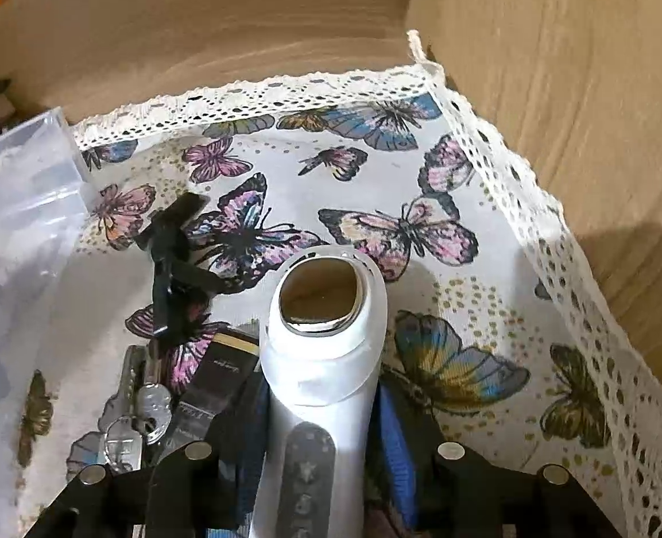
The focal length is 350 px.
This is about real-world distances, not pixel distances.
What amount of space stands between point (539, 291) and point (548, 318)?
0.014 m

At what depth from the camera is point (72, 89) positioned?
271mm

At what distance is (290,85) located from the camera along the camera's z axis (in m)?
0.250

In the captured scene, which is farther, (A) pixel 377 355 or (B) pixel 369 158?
(B) pixel 369 158

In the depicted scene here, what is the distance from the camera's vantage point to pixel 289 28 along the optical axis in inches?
10.98

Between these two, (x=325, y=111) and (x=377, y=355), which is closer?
(x=377, y=355)

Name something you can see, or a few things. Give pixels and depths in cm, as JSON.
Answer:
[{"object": "black clip", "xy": [173, 257], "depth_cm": 15.2}]

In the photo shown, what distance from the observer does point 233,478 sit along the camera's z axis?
0.220 feet

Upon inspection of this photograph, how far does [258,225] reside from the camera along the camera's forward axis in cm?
18.0

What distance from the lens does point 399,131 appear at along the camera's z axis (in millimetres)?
229

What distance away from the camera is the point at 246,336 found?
0.453 feet

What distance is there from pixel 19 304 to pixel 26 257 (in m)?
0.043

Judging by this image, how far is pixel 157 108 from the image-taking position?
0.804 feet

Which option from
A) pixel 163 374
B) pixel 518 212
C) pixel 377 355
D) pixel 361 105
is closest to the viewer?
pixel 377 355

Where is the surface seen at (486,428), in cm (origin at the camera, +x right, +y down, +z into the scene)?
(5.5, 5.5, 10.6)

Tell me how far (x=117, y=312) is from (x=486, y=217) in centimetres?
19.3

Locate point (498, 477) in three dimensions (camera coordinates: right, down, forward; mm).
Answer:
(40, 48, 66)

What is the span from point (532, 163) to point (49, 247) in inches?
11.12
